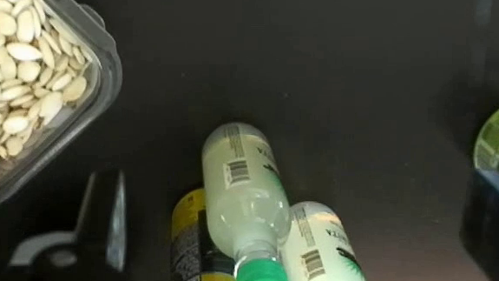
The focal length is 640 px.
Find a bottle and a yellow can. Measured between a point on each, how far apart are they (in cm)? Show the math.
Bottle: at (246, 197), depth: about 34.9 cm
Yellow can: at (203, 268), depth: about 37.0 cm
Offset in the image plane: about 5.0 cm
Depth offset = 37.0 - 34.9 = 2.1 cm
Distance = sqrt(offset in the image plane^2 + depth offset^2) = sqrt(5.0^2 + 2.1^2) = 5.4 cm
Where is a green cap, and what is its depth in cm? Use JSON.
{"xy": [261, 275], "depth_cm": 29.6}
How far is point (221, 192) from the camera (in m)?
0.361
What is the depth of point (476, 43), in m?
0.417
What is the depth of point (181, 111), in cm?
43.6
